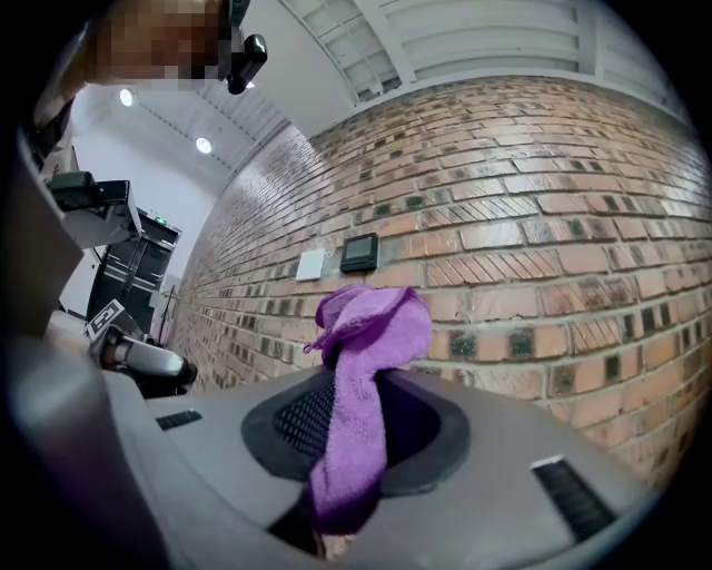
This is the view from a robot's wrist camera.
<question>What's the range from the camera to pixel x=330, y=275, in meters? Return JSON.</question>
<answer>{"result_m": 0.416}</answer>
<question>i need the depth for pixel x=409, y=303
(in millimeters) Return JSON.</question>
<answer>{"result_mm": 105}</answer>
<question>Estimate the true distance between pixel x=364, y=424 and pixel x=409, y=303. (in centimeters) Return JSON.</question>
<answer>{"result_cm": 7.9}</answer>
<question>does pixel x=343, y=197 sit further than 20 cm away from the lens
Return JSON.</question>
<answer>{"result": true}</answer>
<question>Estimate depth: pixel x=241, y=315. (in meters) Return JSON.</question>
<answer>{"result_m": 0.614}</answer>
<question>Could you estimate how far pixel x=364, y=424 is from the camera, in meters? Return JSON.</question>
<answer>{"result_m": 0.079}</answer>
